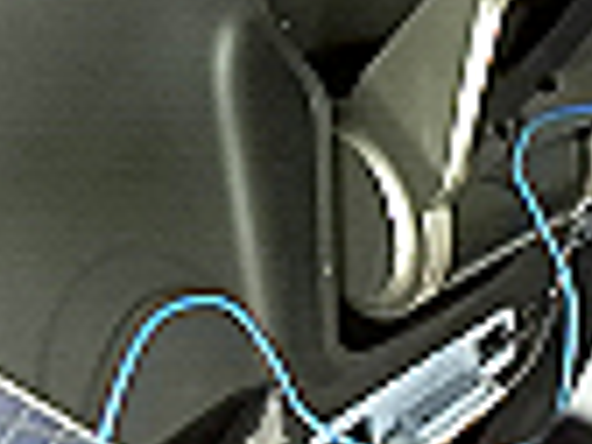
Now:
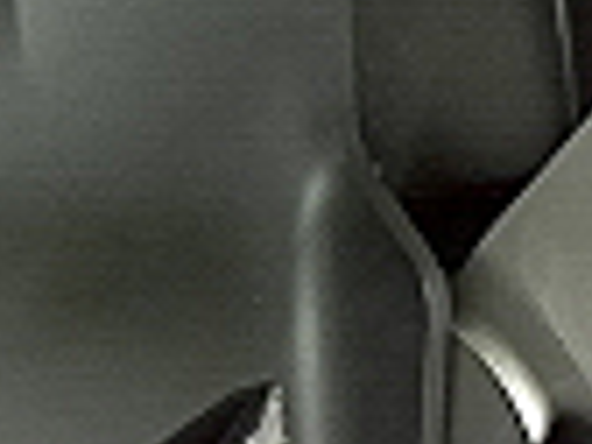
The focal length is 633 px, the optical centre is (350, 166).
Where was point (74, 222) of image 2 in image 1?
[53, 58]
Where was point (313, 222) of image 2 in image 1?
[230, 58]
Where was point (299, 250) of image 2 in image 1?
[222, 83]
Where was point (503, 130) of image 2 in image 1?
out of view
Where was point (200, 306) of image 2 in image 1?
[151, 122]
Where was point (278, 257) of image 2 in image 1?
[206, 88]
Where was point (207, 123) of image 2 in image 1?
out of view
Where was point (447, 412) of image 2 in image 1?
[337, 196]
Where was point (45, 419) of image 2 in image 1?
[48, 195]
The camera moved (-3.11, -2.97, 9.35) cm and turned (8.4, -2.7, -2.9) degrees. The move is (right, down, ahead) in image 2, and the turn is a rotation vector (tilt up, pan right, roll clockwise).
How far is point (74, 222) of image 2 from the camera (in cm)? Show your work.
Same point in image 1: (53, 58)
Lens distortion: small
Without the rotation = (53, 58) rotated by (-8.4, 2.7, 2.9) degrees = (96, 139)
Parallax in y = 139 - 222 = -83 px
Pixels from centre = 139 - 166 = -27 px
Depth = (focal length * move down - pixels from centre * move ahead) / parallax = (633 * (-2.97) - (-27) * 9.35) / (-83) = (-1880.01 - (-252.45)) / (-83) = -1627.56 / (-83) = 19.6 cm
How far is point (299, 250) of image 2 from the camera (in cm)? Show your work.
Same point in image 1: (222, 83)
Lens distortion: small
Without the rotation = (222, 83) rotated by (-8.4, 2.7, 2.9) degrees = (256, 171)
Parallax in y = 171 - 250 = -79 px
Pixels from centre = 171 - 166 = 5 px
Depth = (focal length * move down - pixels from centre * move ahead) / parallax = (633 * (-2.97) - 5 * 9.35) / (-79) = (-1880.01 - 46.75) / (-79) = -1926.76 / (-79) = 24.4 cm
